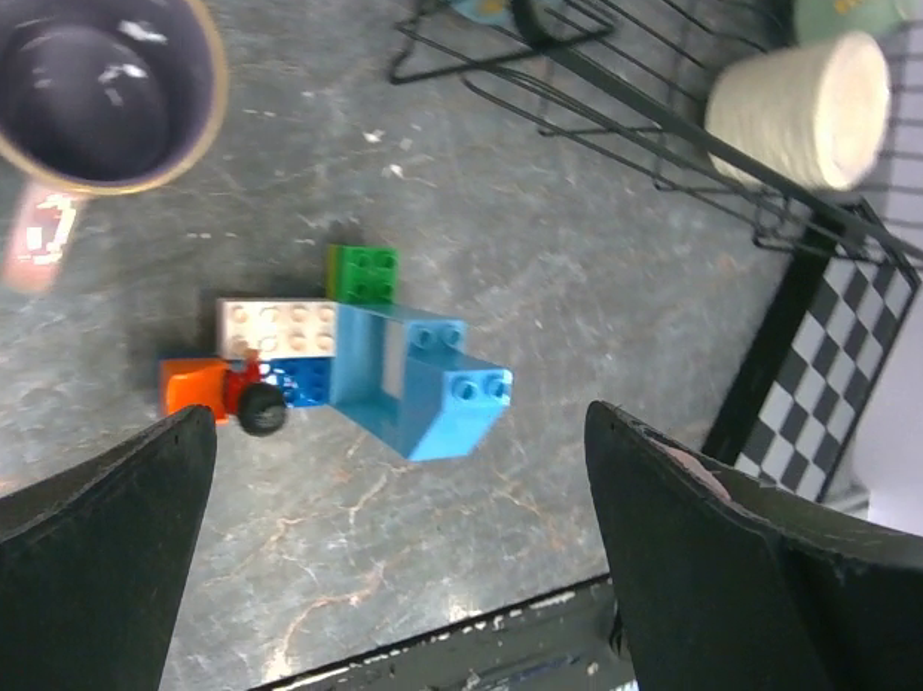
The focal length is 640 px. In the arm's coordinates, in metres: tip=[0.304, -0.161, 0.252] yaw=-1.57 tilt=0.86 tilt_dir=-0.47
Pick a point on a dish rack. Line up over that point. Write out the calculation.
Dish rack: pixel (602, 78)
Spot straight below the gripper: (199, 317)
Gap right in the image: about 0.149 m
Gap up in the image: about 0.113 m
Image right, in the arm's axes = (cos(yaw), sin(yaw)) = (cos(-1.57), sin(-1.57)) = (0.001, -1.000)
Image up, in the arm's axes = (-sin(yaw), cos(yaw)) = (1.000, 0.001)
Move = gap right * image right + gap up * image up = 0.149 * (0.001, -1.000) + 0.113 * (1.000, 0.001) = (0.113, -0.149) m
New position = tip + move = (0.304, -0.161) + (0.113, -0.149) = (0.417, -0.310) m
Distance to move = sqrt(0.113^2 + (-0.149)^2) = 0.187 m
Already lined up (within 0.02 m)? 0.187 >= 0.02, so no
